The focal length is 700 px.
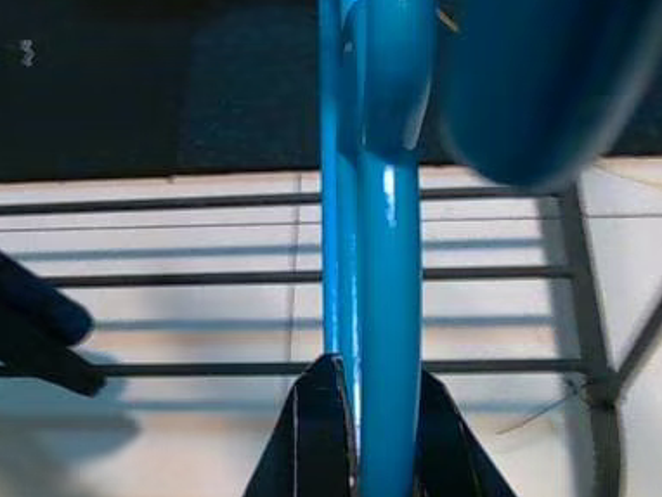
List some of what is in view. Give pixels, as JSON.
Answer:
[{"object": "blue hanger", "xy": [387, 255]}]

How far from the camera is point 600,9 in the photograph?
81mm

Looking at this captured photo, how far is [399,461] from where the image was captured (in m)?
0.07

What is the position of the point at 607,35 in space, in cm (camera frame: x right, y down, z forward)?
(3.2, -2.4, 8.4)

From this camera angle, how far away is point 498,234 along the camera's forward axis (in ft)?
2.64

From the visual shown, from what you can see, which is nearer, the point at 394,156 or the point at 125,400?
the point at 394,156

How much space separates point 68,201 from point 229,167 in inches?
7.90

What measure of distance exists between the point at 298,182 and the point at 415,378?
31.37 inches

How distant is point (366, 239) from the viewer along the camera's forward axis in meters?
0.07

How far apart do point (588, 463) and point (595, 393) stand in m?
0.11

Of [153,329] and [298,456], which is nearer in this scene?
[298,456]

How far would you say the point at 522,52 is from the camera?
85 millimetres

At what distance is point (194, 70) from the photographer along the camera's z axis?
3.099ft

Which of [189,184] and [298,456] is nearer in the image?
[298,456]

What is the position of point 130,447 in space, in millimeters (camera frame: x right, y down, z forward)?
(-202, 201, 700)

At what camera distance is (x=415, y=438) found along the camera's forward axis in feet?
0.23

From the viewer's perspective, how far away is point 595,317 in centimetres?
64.7

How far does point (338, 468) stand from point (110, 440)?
2.264 feet
